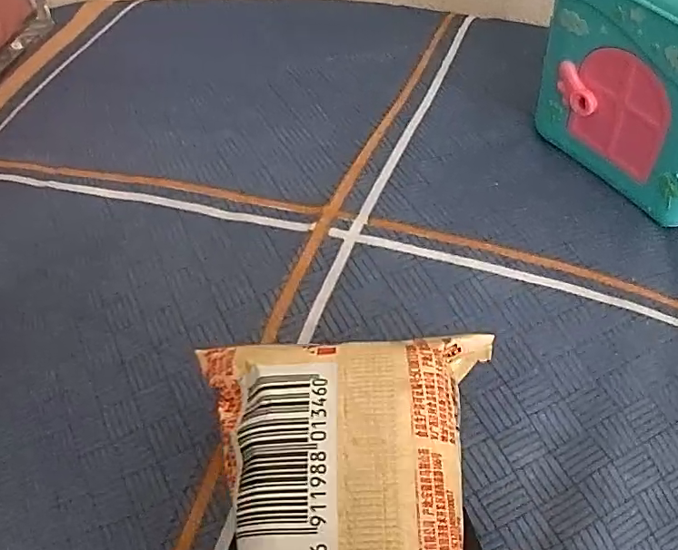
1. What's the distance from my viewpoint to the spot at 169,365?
Its depth is about 14.9 centimeters.
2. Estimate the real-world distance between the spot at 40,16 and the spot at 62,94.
It's about 12.0 centimeters.
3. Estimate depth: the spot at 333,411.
Looks like 9.7 centimeters.
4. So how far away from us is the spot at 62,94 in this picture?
25.1 centimeters, roughly.
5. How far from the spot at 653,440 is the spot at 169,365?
About 13.2 centimeters, straight-line.
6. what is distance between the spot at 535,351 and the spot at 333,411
Close to 7.1 centimeters.
